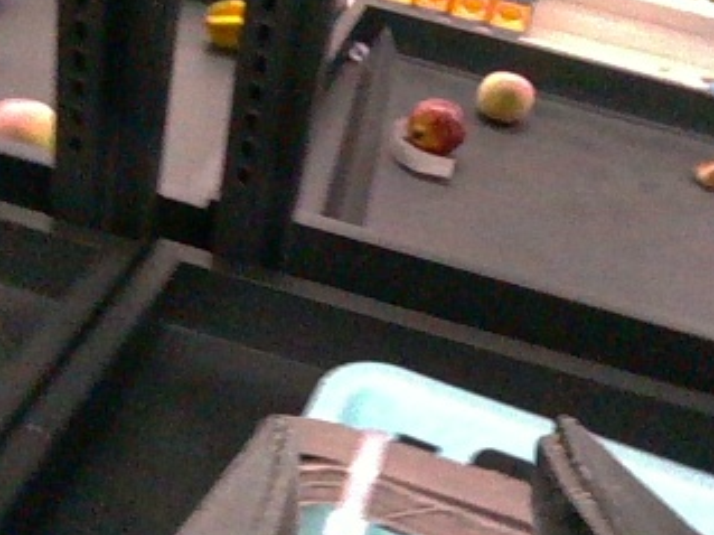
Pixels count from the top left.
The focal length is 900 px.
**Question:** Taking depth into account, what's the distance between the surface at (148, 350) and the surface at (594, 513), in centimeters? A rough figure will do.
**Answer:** roughly 70 centimeters

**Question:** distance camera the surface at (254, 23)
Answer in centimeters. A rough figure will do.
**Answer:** roughly 68 centimeters

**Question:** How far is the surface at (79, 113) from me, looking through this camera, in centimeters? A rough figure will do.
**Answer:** roughly 72 centimeters

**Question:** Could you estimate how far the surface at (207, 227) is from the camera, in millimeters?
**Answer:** roughly 844 millimeters

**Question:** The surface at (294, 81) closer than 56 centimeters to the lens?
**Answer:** nope

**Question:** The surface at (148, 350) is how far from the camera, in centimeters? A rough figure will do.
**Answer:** roughly 75 centimeters

